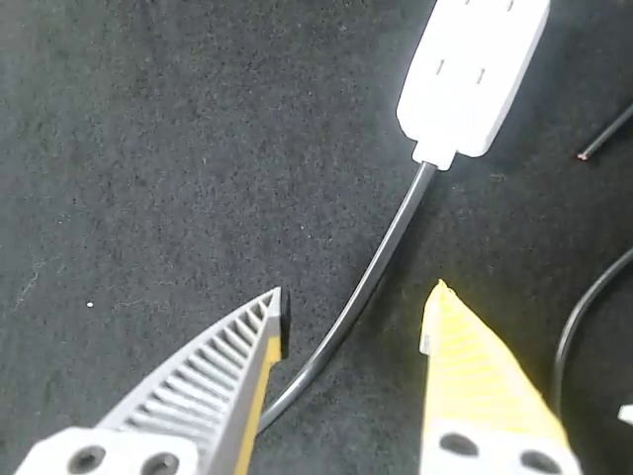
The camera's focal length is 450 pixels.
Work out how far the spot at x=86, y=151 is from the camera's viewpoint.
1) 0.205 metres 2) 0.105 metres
1
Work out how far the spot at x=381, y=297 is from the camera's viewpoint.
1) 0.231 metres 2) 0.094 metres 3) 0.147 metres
3
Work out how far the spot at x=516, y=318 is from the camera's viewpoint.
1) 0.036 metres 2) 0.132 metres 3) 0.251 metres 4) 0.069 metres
2
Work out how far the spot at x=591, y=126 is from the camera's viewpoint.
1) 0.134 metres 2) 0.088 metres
1
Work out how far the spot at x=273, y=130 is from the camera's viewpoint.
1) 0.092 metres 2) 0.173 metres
2
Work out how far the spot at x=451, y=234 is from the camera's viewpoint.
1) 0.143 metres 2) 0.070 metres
1
